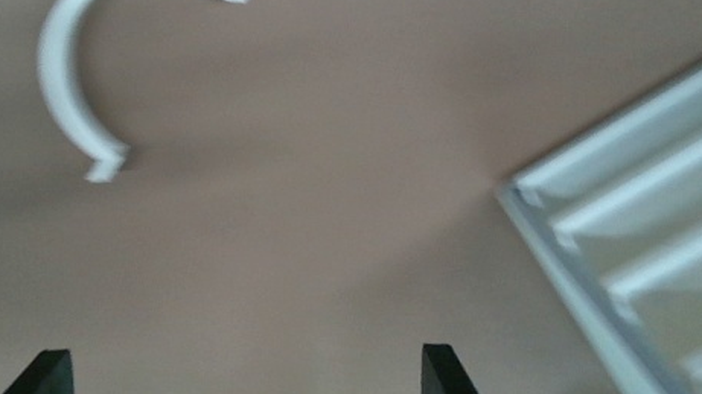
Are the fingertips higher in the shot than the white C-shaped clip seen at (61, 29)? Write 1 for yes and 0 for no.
0
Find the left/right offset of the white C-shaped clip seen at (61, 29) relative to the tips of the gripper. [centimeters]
Left: 14.4 centimeters
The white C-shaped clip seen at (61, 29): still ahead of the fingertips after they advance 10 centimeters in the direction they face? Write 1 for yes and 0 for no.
1
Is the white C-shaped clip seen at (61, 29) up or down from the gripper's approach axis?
Up
